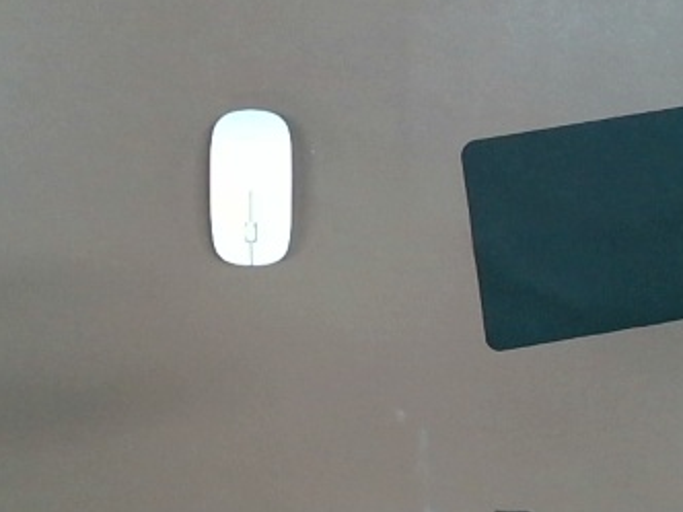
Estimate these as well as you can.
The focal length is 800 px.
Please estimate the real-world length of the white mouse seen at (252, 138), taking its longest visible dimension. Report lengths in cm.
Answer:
around 11.0 cm
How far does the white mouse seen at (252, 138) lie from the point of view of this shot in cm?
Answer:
around 56.2 cm
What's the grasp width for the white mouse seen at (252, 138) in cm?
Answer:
around 5.7 cm
